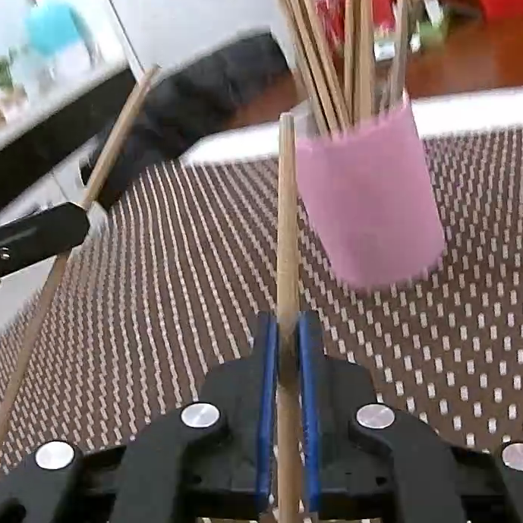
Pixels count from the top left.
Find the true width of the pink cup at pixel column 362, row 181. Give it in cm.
7.9cm
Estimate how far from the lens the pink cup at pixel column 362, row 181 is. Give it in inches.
10.1in
